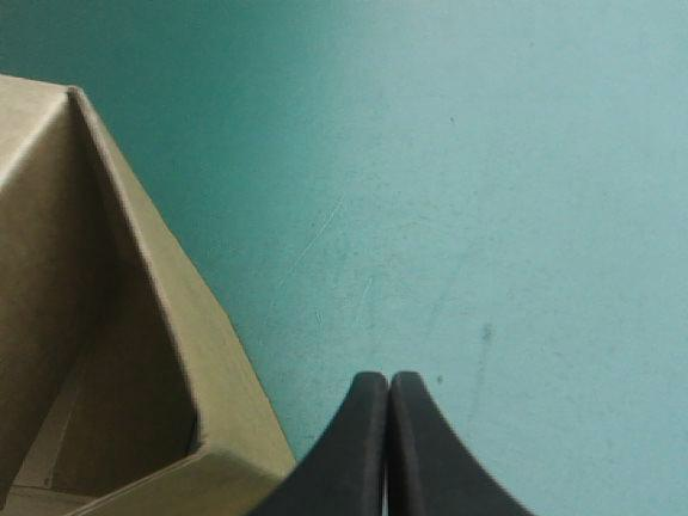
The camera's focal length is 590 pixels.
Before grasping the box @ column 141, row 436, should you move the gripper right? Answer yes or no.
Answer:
No
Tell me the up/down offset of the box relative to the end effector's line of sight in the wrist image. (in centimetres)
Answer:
down by 11.3
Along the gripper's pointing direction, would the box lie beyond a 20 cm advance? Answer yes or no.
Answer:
No
